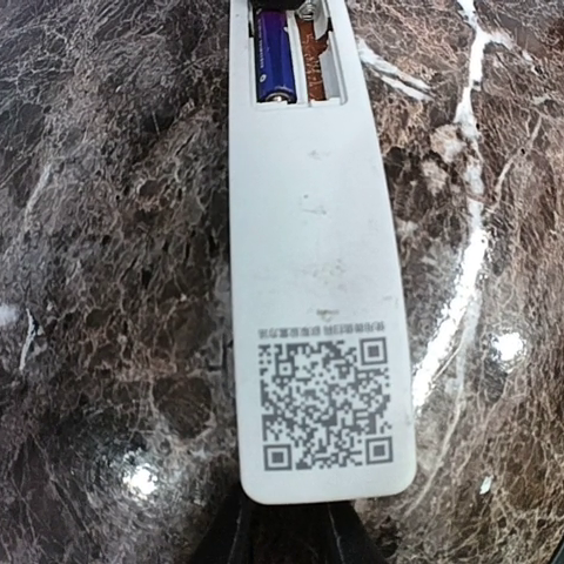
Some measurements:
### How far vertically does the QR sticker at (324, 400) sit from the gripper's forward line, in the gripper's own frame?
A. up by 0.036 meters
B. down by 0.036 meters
A. up by 0.036 meters

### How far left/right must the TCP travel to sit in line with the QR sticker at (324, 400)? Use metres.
Right by 0.007 meters

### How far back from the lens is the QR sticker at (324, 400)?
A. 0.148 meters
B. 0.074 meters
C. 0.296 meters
B. 0.074 meters

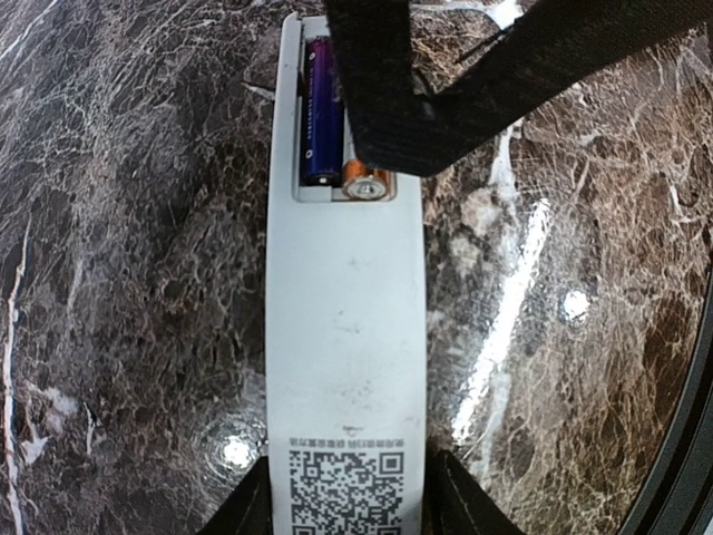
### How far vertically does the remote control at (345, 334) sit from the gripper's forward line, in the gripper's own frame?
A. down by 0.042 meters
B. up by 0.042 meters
B. up by 0.042 meters

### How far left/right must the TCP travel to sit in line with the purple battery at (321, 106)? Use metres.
Left by 0.009 meters

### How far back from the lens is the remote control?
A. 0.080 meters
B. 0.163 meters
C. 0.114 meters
A. 0.080 meters

